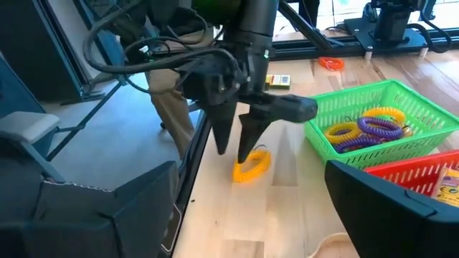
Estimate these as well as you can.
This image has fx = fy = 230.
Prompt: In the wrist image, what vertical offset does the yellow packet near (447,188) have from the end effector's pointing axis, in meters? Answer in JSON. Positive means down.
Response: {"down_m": 0.067}

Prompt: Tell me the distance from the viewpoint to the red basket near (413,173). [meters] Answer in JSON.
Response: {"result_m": 0.229}

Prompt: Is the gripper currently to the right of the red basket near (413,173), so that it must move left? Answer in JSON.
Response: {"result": false}

